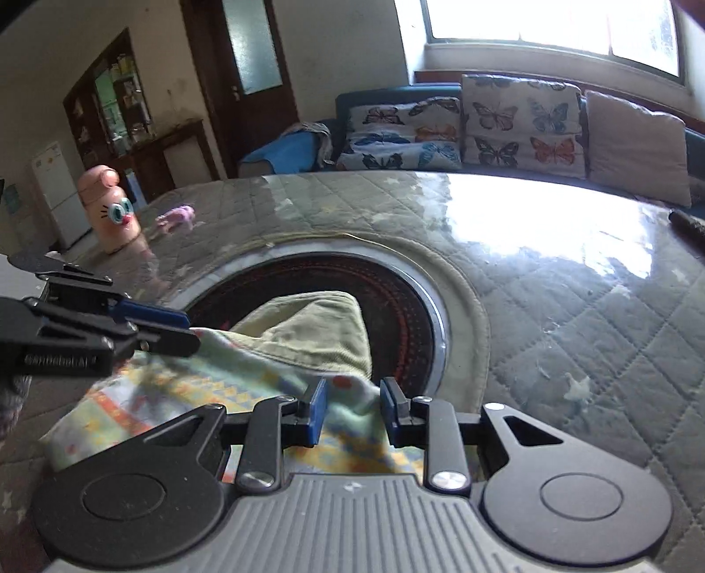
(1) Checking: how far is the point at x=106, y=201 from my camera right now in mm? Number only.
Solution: 415
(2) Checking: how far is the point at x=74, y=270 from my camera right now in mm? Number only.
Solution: 167
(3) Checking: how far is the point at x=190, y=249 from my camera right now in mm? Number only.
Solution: 385
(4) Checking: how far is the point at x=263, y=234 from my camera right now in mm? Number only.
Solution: 371
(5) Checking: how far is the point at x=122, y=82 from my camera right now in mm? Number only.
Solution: 2296
